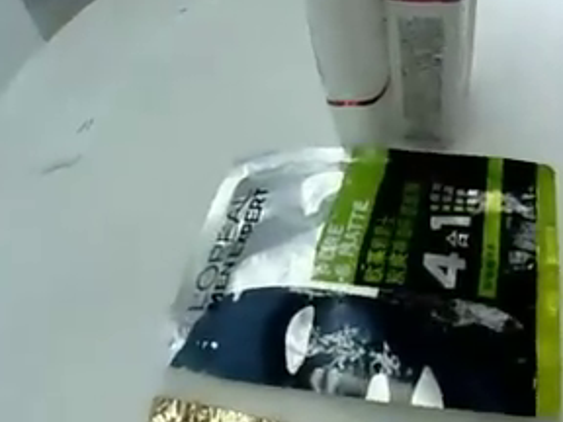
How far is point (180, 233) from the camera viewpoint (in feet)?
0.688

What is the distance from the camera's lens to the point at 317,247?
16.9 centimetres

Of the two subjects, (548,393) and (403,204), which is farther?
(403,204)

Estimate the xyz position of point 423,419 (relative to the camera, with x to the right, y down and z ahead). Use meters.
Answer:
(0.046, 0.070, 0.120)

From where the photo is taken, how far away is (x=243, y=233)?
0.189m

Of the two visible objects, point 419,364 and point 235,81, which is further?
point 235,81

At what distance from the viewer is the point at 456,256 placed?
14.7 cm

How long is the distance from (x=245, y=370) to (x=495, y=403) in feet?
0.299

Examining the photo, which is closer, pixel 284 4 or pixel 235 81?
pixel 235 81

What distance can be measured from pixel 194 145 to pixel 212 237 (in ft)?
0.264

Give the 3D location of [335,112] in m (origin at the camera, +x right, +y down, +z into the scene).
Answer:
(0.021, -0.045, 0.183)

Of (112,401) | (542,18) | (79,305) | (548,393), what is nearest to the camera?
(548,393)

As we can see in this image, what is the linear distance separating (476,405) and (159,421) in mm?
126

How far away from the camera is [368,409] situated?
0.420ft

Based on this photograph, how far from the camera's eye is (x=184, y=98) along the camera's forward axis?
0.298m

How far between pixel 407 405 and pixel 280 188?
0.115 m

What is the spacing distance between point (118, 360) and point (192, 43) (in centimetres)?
29.2

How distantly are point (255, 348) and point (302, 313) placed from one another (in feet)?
0.073

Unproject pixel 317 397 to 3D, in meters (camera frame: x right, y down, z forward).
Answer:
(0.011, 0.066, 0.136)

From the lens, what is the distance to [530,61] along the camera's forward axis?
0.224 m

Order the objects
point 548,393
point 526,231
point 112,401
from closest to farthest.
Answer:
point 548,393, point 526,231, point 112,401

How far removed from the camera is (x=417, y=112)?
0.171 metres

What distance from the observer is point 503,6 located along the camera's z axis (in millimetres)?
280
